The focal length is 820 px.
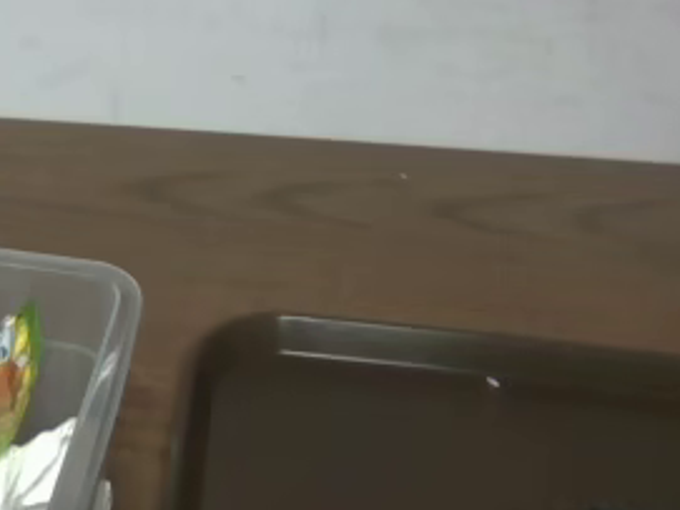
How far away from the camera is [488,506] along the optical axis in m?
0.330

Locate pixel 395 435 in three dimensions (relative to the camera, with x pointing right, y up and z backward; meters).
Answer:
(0.022, -0.077, -0.356)

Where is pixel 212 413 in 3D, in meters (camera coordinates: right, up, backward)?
(-0.056, -0.068, -0.347)

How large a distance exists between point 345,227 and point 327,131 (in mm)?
136

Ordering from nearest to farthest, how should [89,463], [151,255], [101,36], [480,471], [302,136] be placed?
[89,463] → [480,471] → [151,255] → [101,36] → [302,136]

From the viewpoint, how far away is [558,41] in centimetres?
61.5

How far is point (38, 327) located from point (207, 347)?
0.406 feet

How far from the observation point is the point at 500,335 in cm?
41.9

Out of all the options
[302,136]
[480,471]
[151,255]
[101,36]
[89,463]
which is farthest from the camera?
[302,136]

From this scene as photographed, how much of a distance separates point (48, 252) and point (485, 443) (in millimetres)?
249

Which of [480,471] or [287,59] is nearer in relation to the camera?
[480,471]

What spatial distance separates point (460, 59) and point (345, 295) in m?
0.244

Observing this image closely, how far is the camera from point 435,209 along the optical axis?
550 mm

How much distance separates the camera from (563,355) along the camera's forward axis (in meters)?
0.415

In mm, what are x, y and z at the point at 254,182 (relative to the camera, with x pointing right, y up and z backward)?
(-59, 49, -550)

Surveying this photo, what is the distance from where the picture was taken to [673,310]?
0.488 m

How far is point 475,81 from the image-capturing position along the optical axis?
24.50 inches

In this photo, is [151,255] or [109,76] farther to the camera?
[109,76]

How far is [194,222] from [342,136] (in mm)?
178

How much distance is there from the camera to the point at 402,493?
0.328 meters

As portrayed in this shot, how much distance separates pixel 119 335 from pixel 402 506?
0.467ft

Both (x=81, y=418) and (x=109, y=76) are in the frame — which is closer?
(x=81, y=418)

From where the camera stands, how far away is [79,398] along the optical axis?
273 mm
